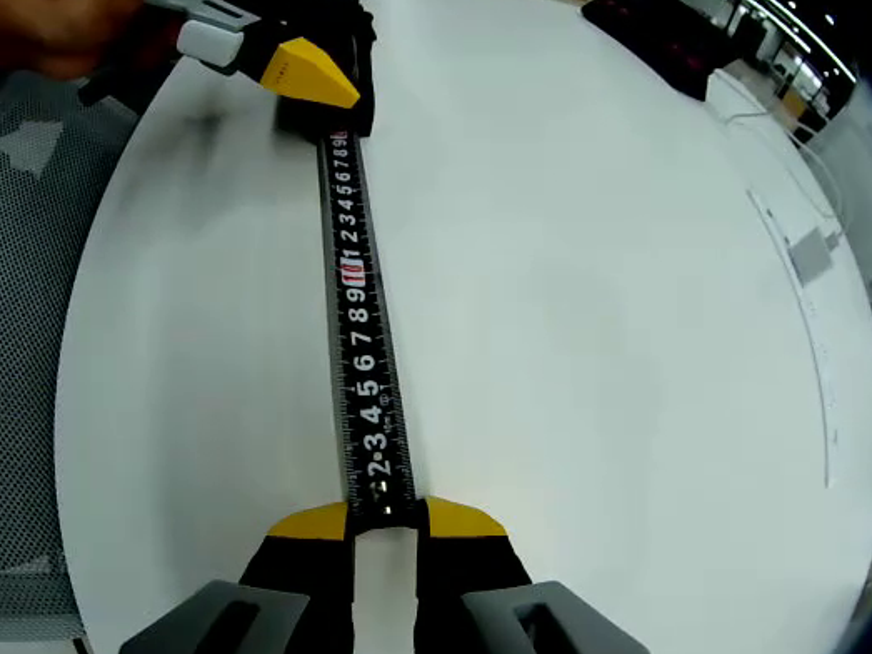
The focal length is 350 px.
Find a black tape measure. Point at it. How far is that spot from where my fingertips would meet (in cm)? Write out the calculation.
Where the fingertips would meet: pixel (397, 486), depth: about 12.5 cm
Black tape measure: pixel (380, 498), depth: about 10.5 cm
Forward = object depth - fingertip depth = 10.5 - 12.5 = -2.0 cm
Right of the fingertips: about -0.6 cm
Down from the fingertips: about -0.6 cm
Straight-line distance = sqrt(forward^2 + right^2 + down^2) = sqrt((-2.0)^2 + (-0.6)^2 + (-0.6)^2) = 2.2 cm
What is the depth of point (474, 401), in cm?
13.5
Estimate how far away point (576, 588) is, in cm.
10.4
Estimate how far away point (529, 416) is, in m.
0.131
